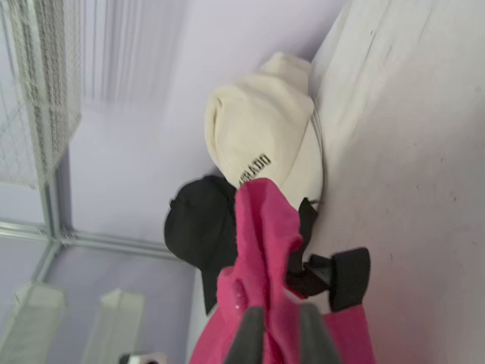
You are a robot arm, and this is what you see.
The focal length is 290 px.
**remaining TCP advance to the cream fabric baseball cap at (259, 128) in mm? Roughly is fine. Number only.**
271

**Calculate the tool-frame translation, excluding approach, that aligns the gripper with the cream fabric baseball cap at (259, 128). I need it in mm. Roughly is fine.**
27 to the left, then 41 down

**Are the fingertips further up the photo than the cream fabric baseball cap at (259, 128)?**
no

